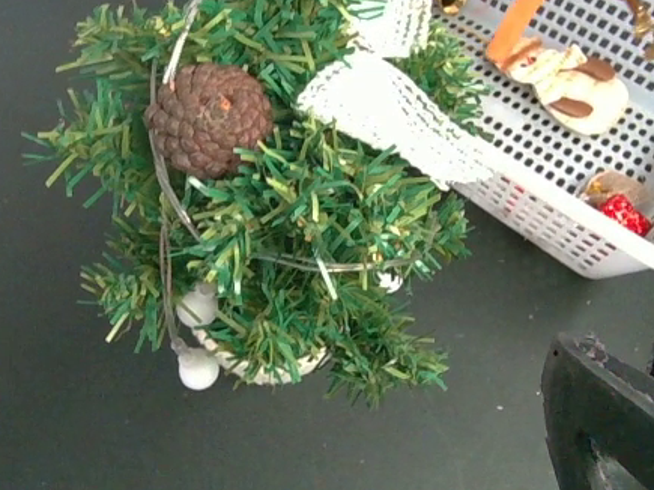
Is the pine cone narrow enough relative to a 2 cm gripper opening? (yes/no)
no
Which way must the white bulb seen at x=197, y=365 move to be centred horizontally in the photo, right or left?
right
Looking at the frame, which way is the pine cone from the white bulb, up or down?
up
